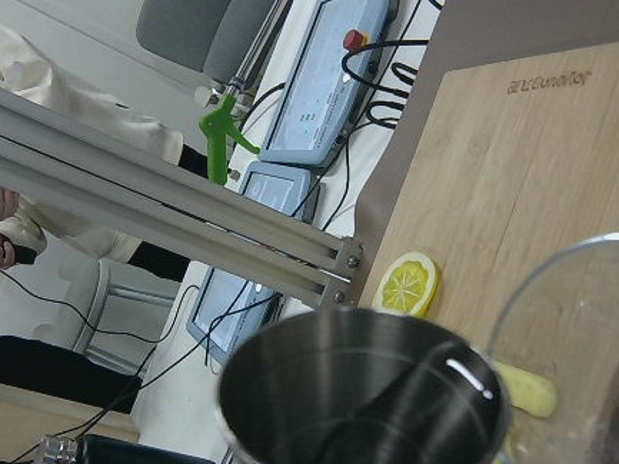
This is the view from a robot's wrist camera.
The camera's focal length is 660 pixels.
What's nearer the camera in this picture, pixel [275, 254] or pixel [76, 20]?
pixel [275, 254]
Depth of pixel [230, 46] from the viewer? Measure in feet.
7.1 feet
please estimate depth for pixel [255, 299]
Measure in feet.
3.0 feet
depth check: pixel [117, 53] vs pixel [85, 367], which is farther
pixel [117, 53]
